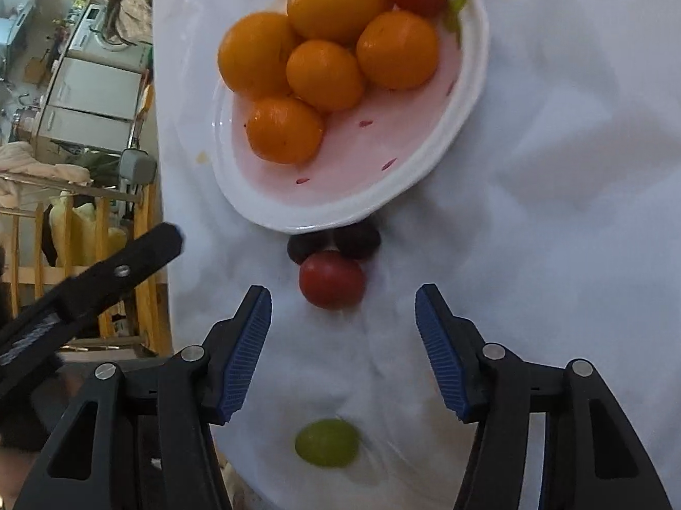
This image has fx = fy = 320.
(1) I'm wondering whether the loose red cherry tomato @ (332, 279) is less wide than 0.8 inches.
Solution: no
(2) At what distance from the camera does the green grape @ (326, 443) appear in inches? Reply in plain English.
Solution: The green grape @ (326, 443) sits 5.0 inches from the camera.
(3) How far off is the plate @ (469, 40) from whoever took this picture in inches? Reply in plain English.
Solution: The camera sees the plate @ (469, 40) at a depth of 4.8 inches.
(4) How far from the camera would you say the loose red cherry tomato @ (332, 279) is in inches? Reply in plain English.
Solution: The range from the camera to the loose red cherry tomato @ (332, 279) is 6.0 inches.
